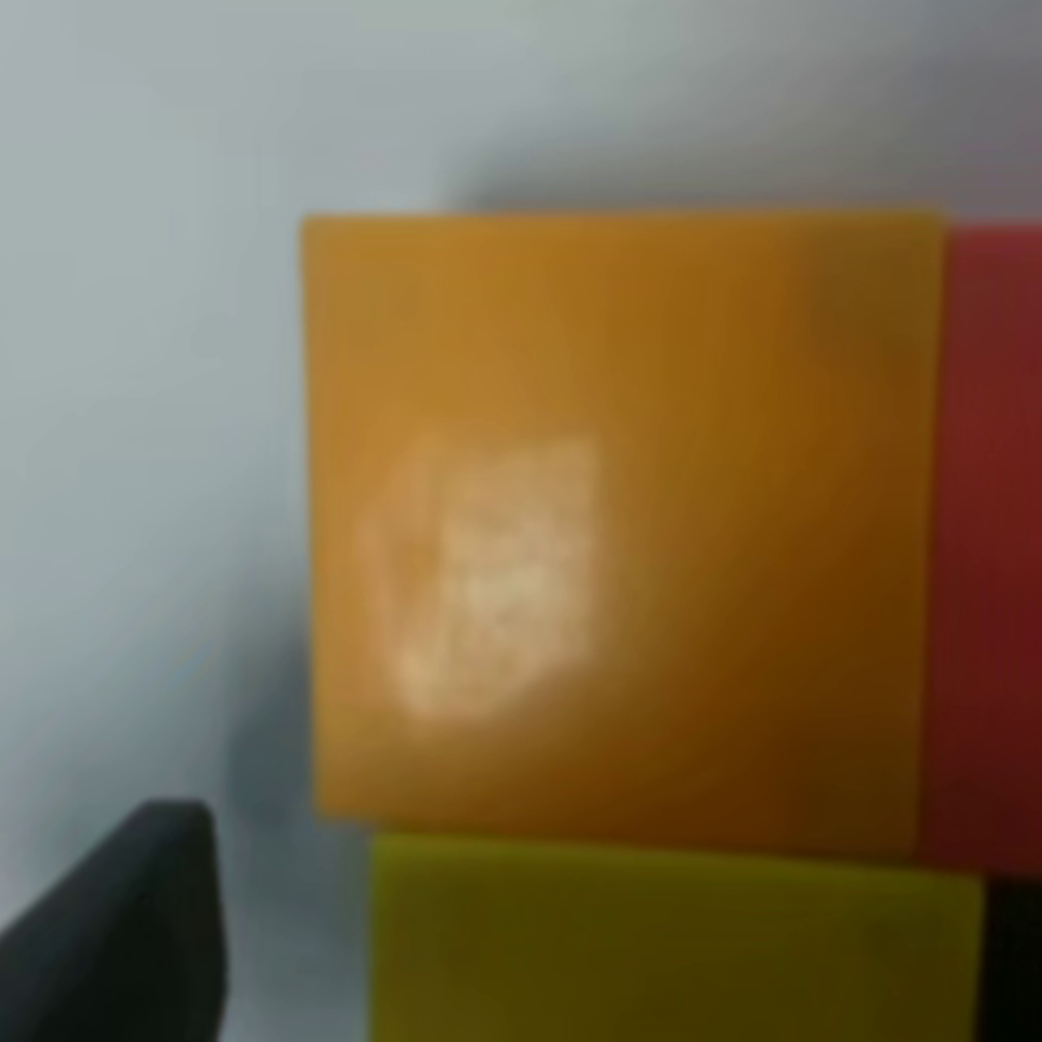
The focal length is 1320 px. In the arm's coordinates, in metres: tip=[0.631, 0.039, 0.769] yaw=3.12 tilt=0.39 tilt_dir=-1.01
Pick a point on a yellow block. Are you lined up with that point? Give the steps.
Yellow block: pixel (671, 947)
Going straight down, the gripper lands at: (526, 851)
Error right in the image ~ 0.014 m
Error up in the image ~ 0.001 m
Image right, in the arm's axes = (cos(yaw), sin(yaw)) = (cos(3.12), sin(3.12)) = (-1.000, 0.022)
Image up, in the arm's axes = (-sin(yaw), cos(yaw)) = (-0.022, -1.000)
Move = error right * image right + error up * image up = 0.014 * (-1.000, 0.022) + 0.001 * (-0.022, -1.000) = (-0.014, -0.001) m
Goal = tip + move = (0.631, 0.039) + (-0.014, -0.001) = (0.617, 0.038) m
Length of the move = sqrt((-0.014)**2 + (-0.001)**2) = 0.014 m
Lined up (within 0.02 m)? 0.014 < 0.02, so yes
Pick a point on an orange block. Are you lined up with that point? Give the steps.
Orange block: pixel (626, 524)
Going straight down, the gripper lands at: (526, 851)
Error right in the image ~ 0.010 m
Error up in the image ~ 0.032 m
Image right, in the arm's axes = (cos(yaw), sin(yaw)) = (cos(3.12), sin(3.12)) = (-1.000, 0.022)
Image up, in the arm's axes = (-sin(yaw), cos(yaw)) = (-0.022, -1.000)
Move = error right * image right + error up * image up = 0.010 * (-1.000, 0.022) + 0.032 * (-0.022, -1.000) = (-0.011, -0.032) m
Goal = tip + move = (0.631, 0.039) + (-0.011, -0.032) = (0.620, 0.007) m
Length of the move = sqrt((-0.011)**2 + (-0.032)**2) = 0.034 m
Lined up (within 0.02 m)? 0.034 >= 0.02, so no
